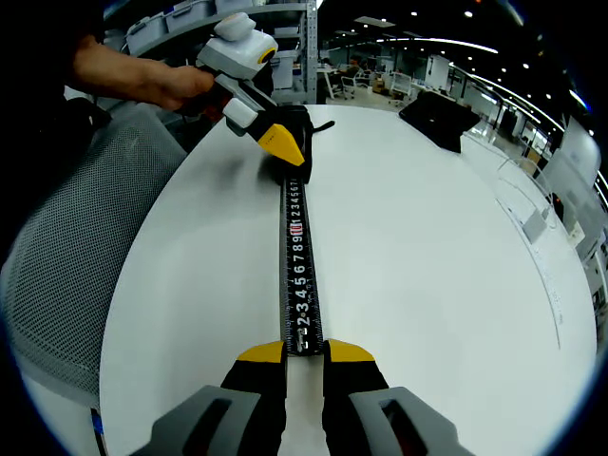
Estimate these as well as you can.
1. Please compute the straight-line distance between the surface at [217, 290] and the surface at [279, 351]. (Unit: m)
About 0.088 metres.
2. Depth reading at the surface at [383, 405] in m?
About 0.046 metres.
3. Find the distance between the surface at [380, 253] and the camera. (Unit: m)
About 0.175 metres.
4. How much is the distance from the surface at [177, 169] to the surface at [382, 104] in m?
About 4.030 metres.
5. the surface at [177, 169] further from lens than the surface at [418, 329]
Yep.
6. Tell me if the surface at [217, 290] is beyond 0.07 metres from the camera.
Yep.
